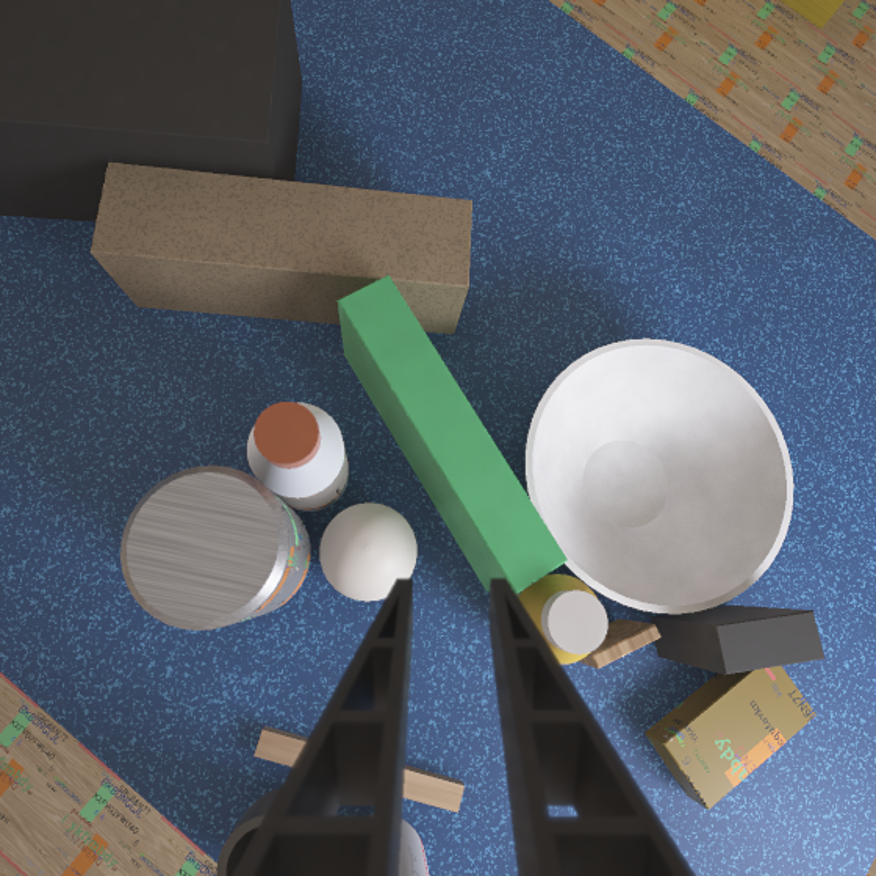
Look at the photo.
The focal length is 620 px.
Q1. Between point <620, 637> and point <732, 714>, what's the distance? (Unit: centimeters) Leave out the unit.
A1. 8.8

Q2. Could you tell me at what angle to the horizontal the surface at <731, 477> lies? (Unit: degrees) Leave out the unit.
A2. 46

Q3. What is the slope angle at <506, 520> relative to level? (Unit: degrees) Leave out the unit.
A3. 0

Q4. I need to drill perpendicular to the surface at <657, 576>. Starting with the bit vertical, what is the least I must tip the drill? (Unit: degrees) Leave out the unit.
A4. 48

